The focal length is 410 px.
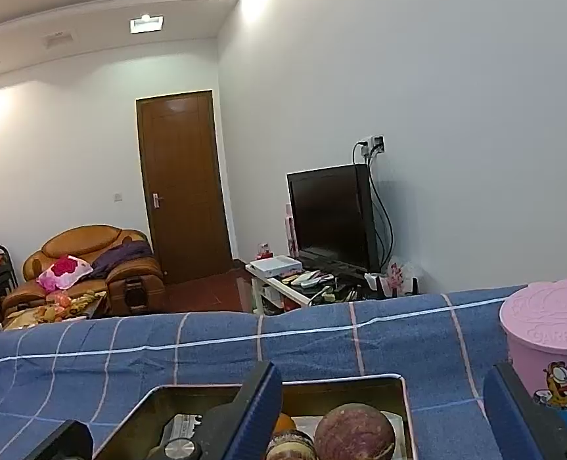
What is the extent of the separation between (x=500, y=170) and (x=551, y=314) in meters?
1.003

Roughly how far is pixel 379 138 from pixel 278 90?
4.190 ft

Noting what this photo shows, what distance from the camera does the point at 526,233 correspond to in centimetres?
101.1

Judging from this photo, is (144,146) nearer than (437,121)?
No

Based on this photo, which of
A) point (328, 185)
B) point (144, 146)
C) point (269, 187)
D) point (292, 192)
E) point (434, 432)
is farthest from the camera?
point (144, 146)

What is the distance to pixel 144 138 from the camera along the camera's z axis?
13.938 ft

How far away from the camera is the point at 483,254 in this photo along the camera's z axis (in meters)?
1.192

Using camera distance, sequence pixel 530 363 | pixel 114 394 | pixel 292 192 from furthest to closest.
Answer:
1. pixel 292 192
2. pixel 114 394
3. pixel 530 363

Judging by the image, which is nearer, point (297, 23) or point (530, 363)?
point (530, 363)

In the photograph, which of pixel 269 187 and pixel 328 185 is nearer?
pixel 328 185

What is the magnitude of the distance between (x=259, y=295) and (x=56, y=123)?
3.194 metres

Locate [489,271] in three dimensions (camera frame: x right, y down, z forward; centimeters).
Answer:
(65.7, 12.9, 117.3)

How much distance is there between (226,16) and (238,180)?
5.937 feet

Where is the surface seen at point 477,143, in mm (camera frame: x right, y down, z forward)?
(598, -286, 1146)

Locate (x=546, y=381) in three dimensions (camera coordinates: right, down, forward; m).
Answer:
(0.161, 0.095, 0.199)

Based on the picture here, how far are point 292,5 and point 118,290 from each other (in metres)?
2.512

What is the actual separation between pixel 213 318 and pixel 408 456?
244mm

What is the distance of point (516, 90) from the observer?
966 millimetres

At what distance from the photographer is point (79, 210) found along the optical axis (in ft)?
13.109

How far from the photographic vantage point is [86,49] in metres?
3.889

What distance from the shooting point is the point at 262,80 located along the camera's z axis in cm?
303.2

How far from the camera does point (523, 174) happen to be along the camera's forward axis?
0.991 meters

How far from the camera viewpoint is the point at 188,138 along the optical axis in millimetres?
4436
